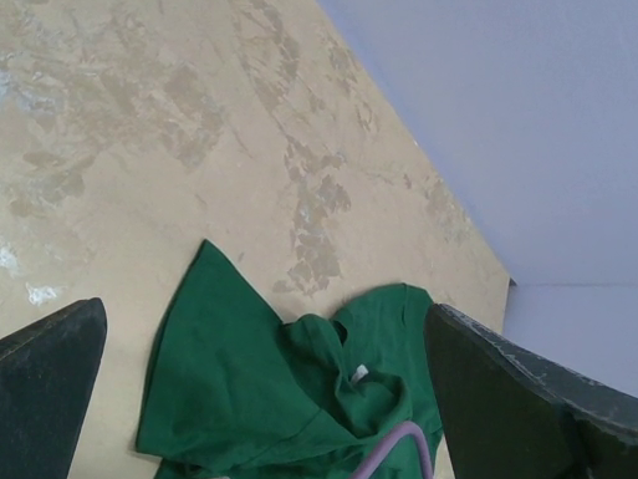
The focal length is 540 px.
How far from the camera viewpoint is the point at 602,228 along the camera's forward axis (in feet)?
2.875

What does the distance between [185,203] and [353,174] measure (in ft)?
0.869

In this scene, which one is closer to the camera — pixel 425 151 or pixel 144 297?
pixel 144 297

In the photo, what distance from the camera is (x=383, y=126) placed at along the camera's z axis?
74.1 centimetres

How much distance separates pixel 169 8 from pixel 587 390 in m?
0.482

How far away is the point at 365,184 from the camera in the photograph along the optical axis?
695mm

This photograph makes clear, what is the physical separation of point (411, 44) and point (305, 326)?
38.3 centimetres

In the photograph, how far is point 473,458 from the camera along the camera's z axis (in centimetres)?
11.3

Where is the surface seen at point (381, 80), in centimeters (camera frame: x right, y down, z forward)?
(8.4, -21.8, 73.3)

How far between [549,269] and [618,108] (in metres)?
0.415

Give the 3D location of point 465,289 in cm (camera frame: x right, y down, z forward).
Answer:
(24.3, 8.2, 91.0)

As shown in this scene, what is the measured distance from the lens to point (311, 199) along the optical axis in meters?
0.609

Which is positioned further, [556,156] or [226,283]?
[556,156]

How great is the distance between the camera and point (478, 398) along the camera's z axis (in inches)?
4.29

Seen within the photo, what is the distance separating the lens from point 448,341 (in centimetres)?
12.8

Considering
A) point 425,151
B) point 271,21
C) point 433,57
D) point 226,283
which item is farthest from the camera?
point 425,151

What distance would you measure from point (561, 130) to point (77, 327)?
73.0 centimetres

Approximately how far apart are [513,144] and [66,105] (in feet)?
1.980

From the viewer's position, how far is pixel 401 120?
77.8 centimetres

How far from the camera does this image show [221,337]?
481 millimetres

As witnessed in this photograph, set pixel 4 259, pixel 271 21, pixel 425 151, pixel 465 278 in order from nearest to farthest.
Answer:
pixel 4 259
pixel 271 21
pixel 425 151
pixel 465 278

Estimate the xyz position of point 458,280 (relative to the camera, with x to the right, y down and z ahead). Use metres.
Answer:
(0.226, 0.066, 0.890)

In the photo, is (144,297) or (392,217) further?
(392,217)
